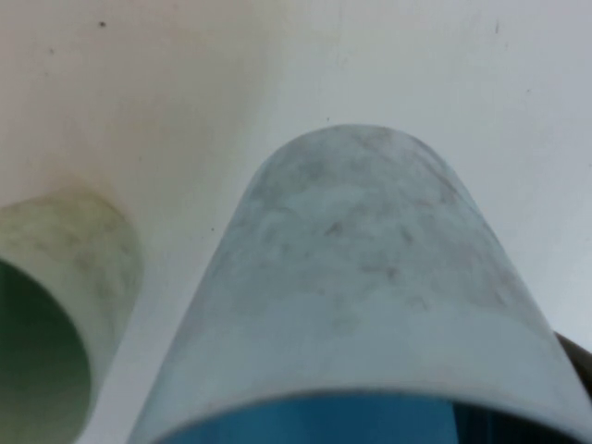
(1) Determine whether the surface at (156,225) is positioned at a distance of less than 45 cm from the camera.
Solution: yep
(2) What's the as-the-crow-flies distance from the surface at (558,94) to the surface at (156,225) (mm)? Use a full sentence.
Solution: Measured point to point, the surface at (558,94) and the surface at (156,225) are 162 mm apart.
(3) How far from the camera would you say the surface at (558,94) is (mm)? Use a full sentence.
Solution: Looking through the camera, the surface at (558,94) is about 207 mm away.
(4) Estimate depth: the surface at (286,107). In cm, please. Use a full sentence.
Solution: The surface at (286,107) appears at a camera distance of 21.1 cm.
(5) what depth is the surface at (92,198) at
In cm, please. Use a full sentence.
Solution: The surface at (92,198) sits 22.7 cm from the camera.
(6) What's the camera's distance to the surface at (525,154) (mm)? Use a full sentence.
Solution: Relative to the camera, the surface at (525,154) sits at a depth of 214 mm.
